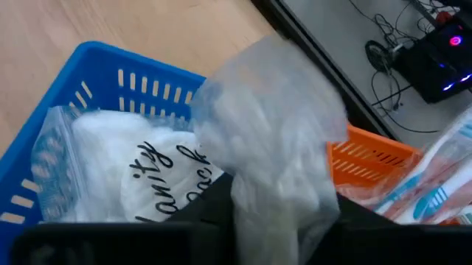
1. How far should you strafe to line up with the blue basket at [110, 79]?
Left by 86mm
2. how far ahead along the gripper direction is the blue basket at [110, 79]
47mm
3. Up or down, and how much, to bring the fingers in line with the blue basket at [110, 79] in the wrist camera picture?
Up by 36mm
